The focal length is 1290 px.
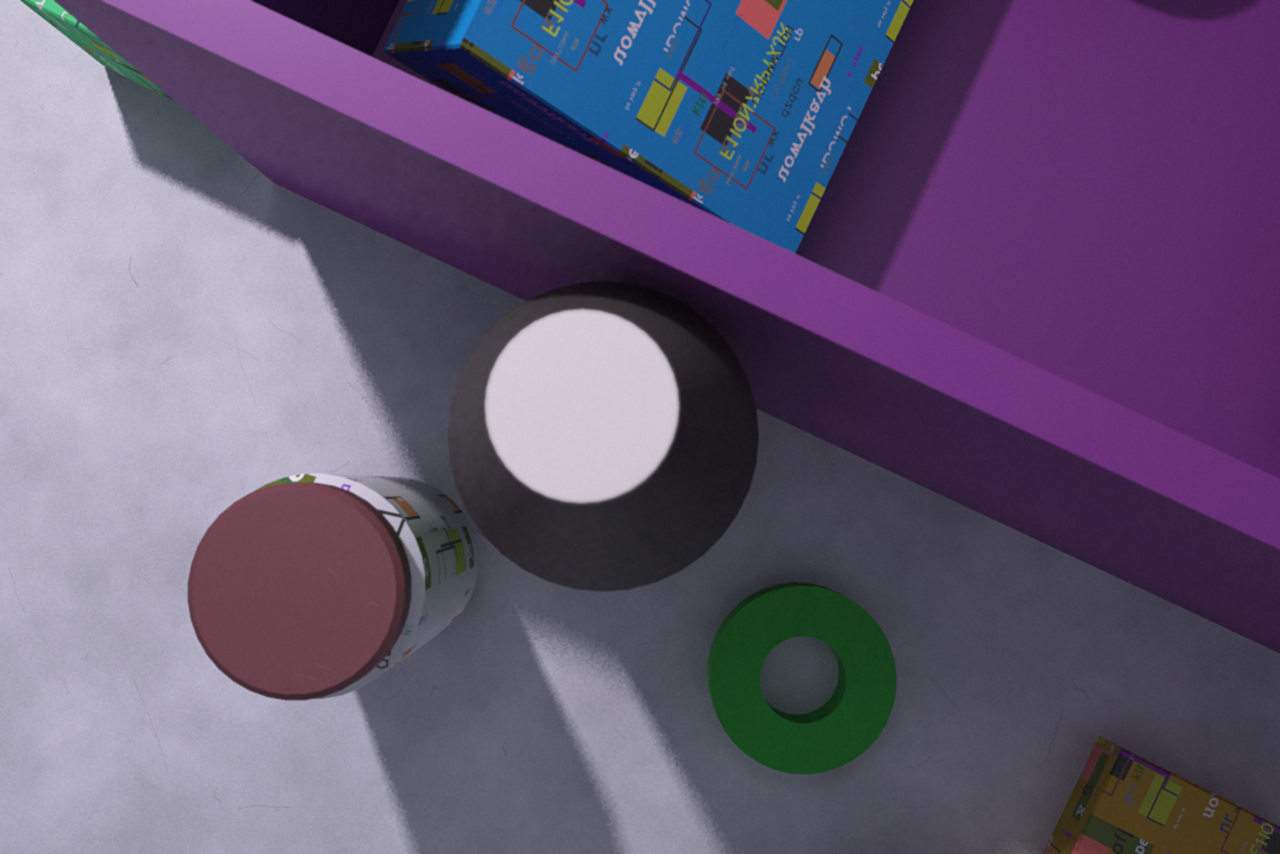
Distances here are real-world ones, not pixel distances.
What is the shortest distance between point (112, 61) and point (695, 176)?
0.746 feet

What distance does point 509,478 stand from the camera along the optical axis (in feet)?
0.909

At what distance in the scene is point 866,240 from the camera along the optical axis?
0.502 m

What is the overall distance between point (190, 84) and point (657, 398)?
21.3cm

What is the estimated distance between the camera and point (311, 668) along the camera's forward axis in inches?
13.79

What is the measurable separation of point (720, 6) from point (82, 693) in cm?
34.8

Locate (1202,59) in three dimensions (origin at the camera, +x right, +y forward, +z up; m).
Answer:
(0.220, 0.505, 0.144)

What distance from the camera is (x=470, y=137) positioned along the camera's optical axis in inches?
11.18

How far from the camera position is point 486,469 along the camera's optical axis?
0.289 metres

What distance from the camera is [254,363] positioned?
1.649ft

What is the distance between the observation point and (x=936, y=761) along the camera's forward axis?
19.50 inches

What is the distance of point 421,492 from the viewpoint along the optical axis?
1.464 feet

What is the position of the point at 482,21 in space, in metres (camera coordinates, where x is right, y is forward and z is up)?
(-0.046, 0.373, 0.117)

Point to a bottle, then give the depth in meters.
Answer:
[603, 436], 0.200 meters

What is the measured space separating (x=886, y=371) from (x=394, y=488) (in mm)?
183
